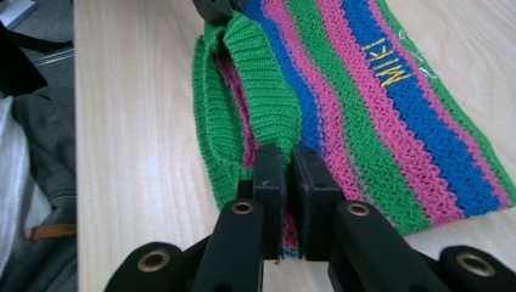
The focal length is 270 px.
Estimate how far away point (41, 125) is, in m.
0.285
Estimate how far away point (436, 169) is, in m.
0.093
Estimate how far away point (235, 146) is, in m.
0.115
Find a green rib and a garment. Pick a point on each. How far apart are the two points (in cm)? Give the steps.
Green rib: pixel (394, 197), depth: about 9.3 cm
Garment: pixel (310, 78), depth: about 12.9 cm
Gap in the image plane: about 5.6 cm
Depth gap = 12.9 - 9.3 = 3.6 cm
Straight-line distance = sqrt(gap in the image plane^2 + depth gap^2) = sqrt(5.6^2 + 3.6^2) = 6.7 cm
